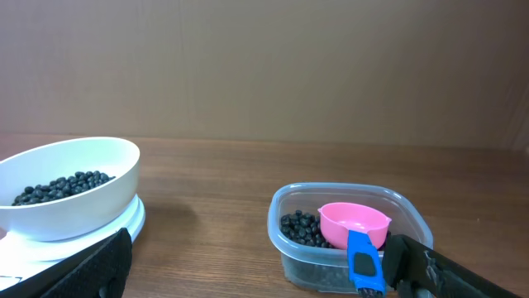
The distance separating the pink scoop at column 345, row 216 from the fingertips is 25 cm.
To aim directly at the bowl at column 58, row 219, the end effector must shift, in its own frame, down.
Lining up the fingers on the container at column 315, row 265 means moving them 5 cm right and 13 cm down.
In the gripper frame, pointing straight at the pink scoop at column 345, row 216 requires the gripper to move down.
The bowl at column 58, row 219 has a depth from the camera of 26 cm.
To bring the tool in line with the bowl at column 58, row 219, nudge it left.
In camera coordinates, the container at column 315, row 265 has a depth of 25 cm.
